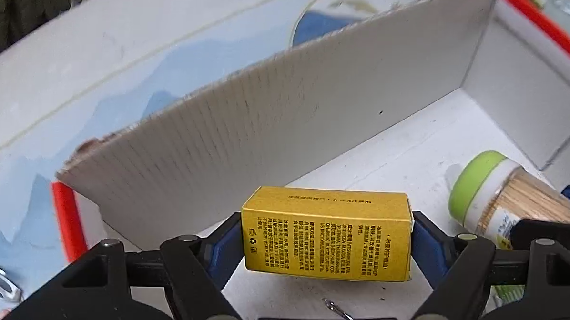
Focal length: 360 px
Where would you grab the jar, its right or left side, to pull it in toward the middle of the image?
Left
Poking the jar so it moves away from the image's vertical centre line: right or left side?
Left
